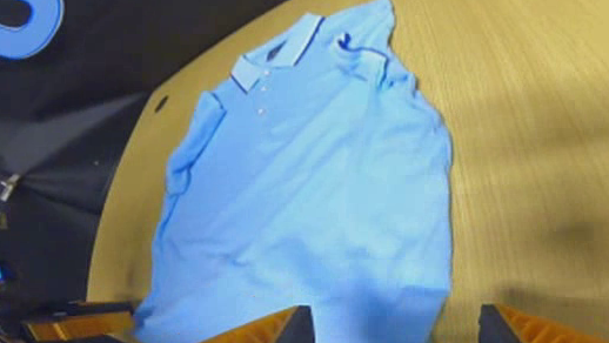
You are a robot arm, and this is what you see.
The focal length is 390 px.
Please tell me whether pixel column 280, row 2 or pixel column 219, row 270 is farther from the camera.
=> pixel column 280, row 2
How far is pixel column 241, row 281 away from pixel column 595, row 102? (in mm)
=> 333 millimeters
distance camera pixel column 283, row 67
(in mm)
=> 492 millimeters
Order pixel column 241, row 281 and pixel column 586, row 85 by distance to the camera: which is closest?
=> pixel column 586, row 85
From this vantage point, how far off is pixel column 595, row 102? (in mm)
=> 197 millimeters
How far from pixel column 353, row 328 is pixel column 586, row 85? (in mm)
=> 258 millimeters
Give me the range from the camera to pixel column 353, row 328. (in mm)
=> 231 millimeters
